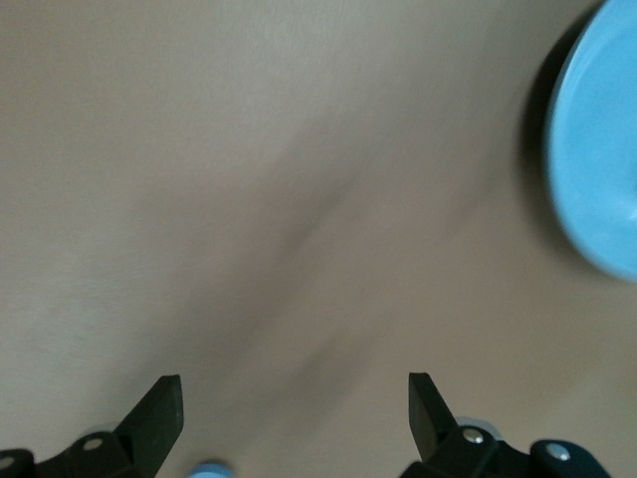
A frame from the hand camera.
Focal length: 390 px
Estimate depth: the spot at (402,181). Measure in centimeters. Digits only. 23.6
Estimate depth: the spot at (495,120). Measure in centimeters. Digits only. 23.6
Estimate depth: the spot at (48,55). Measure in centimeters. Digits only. 19.3
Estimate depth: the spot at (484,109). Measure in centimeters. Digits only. 23.3
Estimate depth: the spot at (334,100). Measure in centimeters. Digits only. 21.9
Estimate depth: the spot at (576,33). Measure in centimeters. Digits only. 23.1
